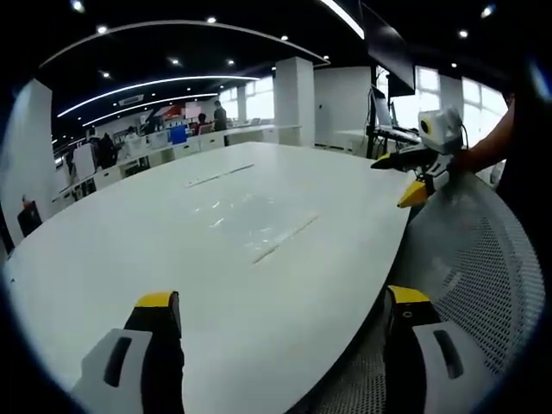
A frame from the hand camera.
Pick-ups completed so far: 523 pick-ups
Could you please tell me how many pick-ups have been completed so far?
So far, 523 pick-ups have been completed.
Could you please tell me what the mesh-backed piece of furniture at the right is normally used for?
It looks like an office chair, which is normally used for sitting on.
Are the camera and the white table seen at (129,233) separated by more than 62 cm?
no
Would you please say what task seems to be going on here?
Someone seems to be using hand-held grippers to handle the small, thin items lying on the white surface, though the exact goal isn't clear.
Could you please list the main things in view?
In view are a large white surface with a clear plastic-looking item and two thin stick-like items on it, yellow-tipped grippers, a mesh chair, a dark screen, and an office with people in the background.
